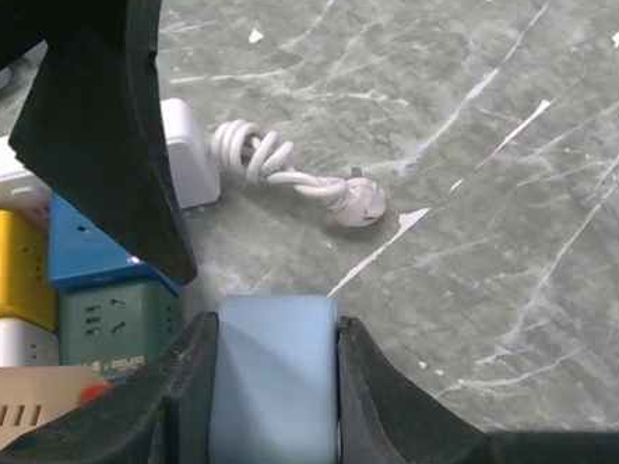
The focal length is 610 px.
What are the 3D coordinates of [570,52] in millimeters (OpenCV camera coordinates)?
(177, -122, 416)

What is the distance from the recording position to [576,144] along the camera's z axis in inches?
15.52

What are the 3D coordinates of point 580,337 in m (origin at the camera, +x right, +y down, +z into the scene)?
(0.160, 0.062, 0.356)

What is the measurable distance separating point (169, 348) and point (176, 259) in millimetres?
98

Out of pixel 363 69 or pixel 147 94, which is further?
pixel 363 69

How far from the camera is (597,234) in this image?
375 mm

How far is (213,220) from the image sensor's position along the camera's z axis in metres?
0.401

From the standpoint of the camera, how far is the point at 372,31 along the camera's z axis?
436 millimetres

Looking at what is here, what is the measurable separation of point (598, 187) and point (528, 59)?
0.101 metres

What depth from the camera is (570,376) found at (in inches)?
13.76

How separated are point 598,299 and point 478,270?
0.072 meters

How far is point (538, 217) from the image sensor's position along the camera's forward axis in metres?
0.381

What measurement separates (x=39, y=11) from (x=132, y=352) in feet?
0.672

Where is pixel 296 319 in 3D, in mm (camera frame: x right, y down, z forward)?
(-3, 20, 137)

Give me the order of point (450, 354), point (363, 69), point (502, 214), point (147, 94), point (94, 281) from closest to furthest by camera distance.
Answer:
point (147, 94) < point (94, 281) < point (450, 354) < point (502, 214) < point (363, 69)

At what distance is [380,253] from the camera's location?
384 mm

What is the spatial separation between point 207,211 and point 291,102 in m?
0.096

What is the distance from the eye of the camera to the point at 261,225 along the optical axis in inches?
15.63

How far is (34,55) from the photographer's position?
44.2 cm

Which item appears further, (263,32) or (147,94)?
(263,32)

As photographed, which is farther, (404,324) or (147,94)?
(404,324)

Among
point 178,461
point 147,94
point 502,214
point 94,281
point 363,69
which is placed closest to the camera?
point 178,461
